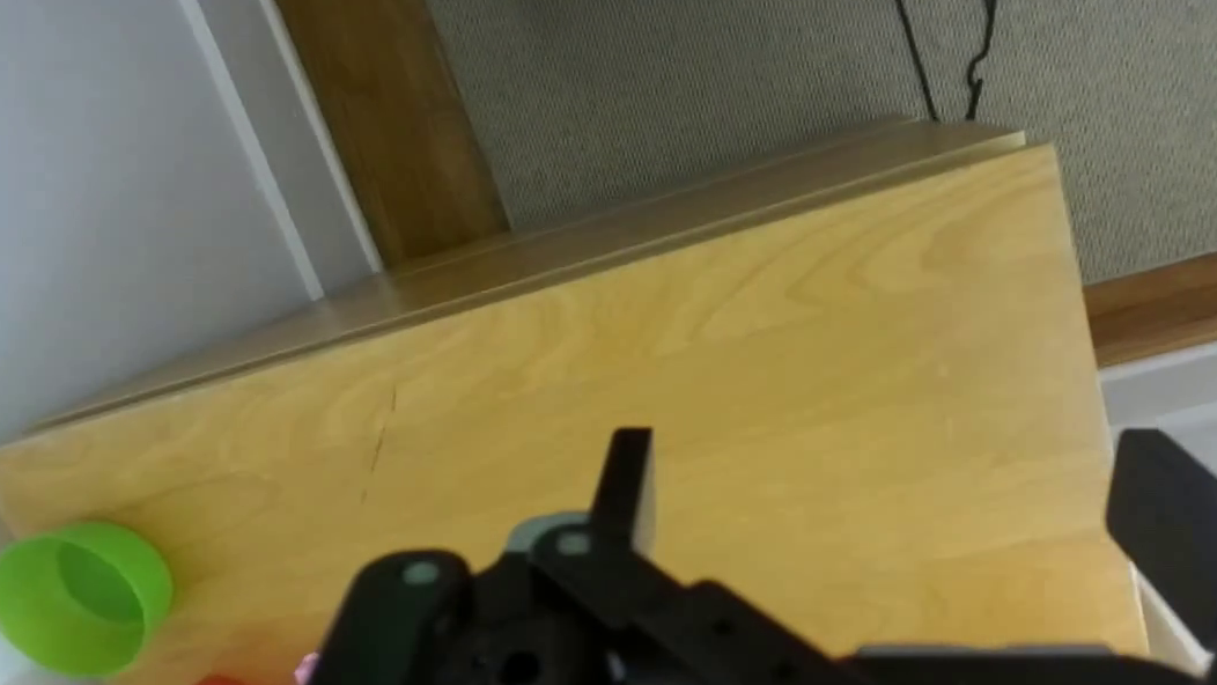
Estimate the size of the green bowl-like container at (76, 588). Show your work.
Physical span ≈ 12.4 cm
Edge pixels: (29, 658), (123, 527)
Span in pixels = √((123 - 29)² + (658 - 527)²) = 161 px
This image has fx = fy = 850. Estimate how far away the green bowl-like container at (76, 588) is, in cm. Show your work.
Distance from the camera = focal length × physical span / span in pixels = 850 × 12.4 / 161 = 65.5 cm
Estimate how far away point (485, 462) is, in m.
0.607
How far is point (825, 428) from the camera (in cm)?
58.1
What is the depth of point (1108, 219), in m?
1.264
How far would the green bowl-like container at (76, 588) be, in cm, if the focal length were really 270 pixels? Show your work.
Distance from the camera = focal length × physical span / span in pixels = 270 × 12.4 / 161 = 20.8 cm
